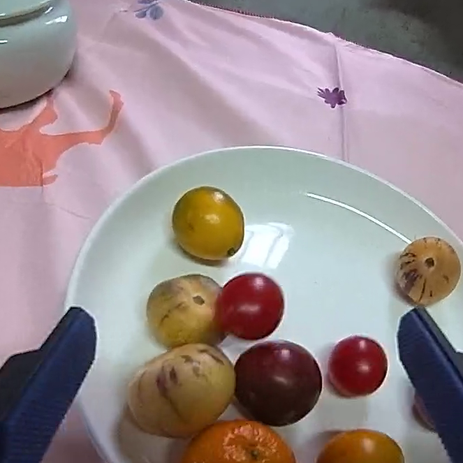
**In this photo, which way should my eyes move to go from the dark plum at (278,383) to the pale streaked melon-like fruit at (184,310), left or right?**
left

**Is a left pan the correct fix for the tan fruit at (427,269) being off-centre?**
no

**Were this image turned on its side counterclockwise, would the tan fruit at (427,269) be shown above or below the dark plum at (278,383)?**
above

